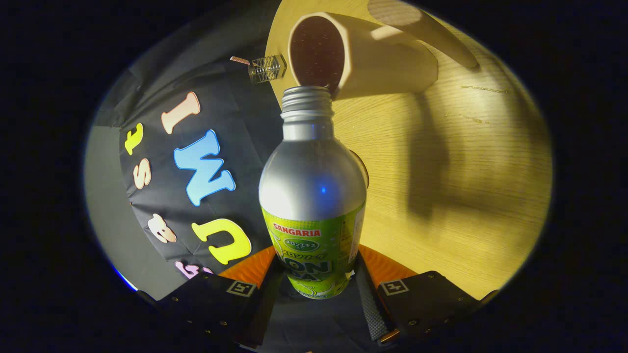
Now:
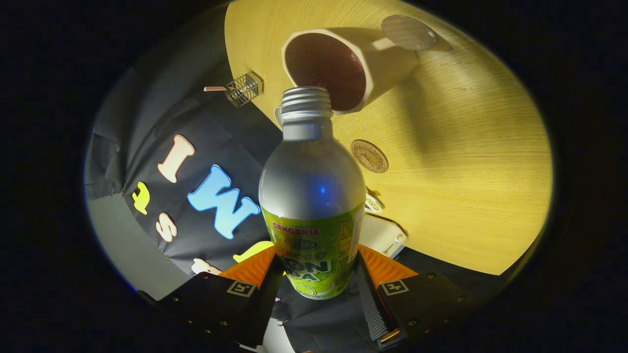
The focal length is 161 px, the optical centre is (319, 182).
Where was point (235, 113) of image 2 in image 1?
[250, 88]
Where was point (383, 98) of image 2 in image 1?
[386, 112]
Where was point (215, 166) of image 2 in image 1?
[211, 132]
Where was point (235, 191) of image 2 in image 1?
[220, 161]
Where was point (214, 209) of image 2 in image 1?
[193, 171]
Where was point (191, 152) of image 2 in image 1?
[196, 111]
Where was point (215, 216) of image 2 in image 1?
[191, 178]
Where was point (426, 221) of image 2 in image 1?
[384, 251]
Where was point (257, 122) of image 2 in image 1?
[269, 104]
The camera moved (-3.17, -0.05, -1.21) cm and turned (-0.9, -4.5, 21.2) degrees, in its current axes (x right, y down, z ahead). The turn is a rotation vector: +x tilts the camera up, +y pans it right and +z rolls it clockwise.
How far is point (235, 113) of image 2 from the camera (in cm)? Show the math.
Match in image 1: (250, 88)
Lens distortion: too large to triangulate
Depth ≈ 62.9 cm
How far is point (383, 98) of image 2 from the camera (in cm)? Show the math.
Match in image 1: (386, 112)
Lens distortion: too large to triangulate
Depth ≈ 17.8 cm
